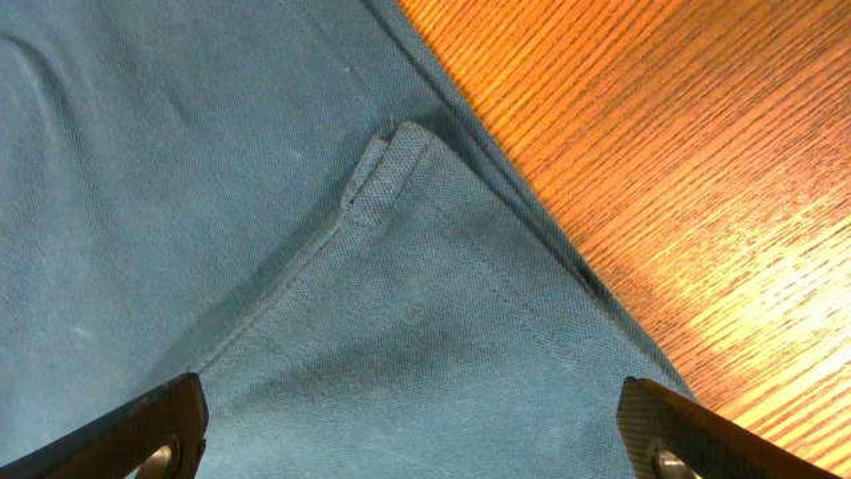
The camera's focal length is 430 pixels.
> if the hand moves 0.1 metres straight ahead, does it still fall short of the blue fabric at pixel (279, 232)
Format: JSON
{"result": false}
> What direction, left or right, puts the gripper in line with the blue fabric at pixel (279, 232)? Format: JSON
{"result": "left"}
